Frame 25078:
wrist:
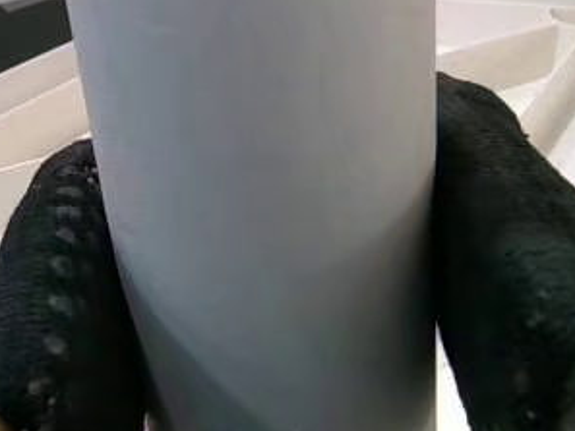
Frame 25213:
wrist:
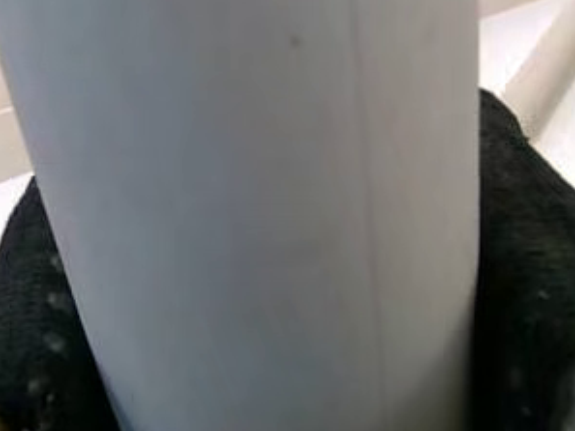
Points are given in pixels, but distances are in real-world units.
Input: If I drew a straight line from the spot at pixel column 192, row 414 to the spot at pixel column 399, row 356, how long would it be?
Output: Around 1.6 cm.
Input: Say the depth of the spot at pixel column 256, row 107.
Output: Around 5.1 cm.
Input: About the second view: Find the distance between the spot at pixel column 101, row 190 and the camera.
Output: Around 5.4 cm.
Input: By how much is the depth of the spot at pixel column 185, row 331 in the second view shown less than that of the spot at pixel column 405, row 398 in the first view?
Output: 2.5 cm.
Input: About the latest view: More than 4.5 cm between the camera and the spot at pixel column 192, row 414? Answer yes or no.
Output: Yes.
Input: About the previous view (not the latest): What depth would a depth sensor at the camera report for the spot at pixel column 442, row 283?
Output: Around 7.8 cm.
